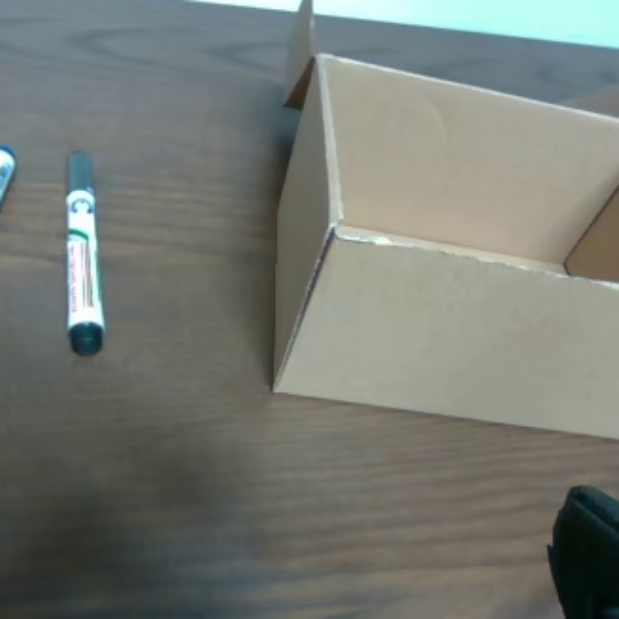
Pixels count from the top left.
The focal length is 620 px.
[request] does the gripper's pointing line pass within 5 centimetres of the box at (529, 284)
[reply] No
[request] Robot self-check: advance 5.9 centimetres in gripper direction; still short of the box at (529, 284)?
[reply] Yes
